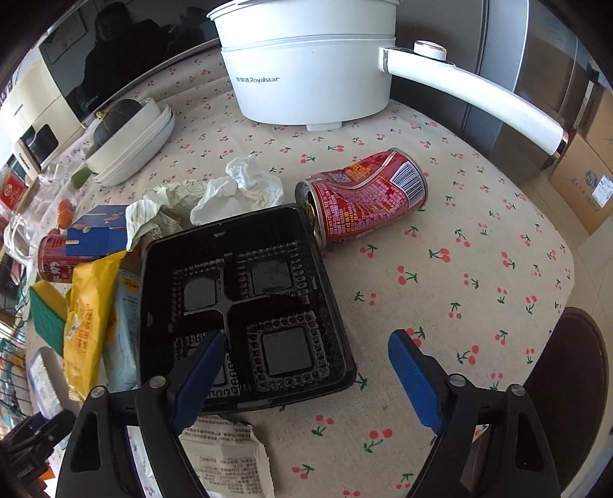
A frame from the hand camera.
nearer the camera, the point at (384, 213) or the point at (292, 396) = The point at (292, 396)
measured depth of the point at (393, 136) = 0.239m
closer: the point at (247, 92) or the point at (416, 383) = The point at (416, 383)
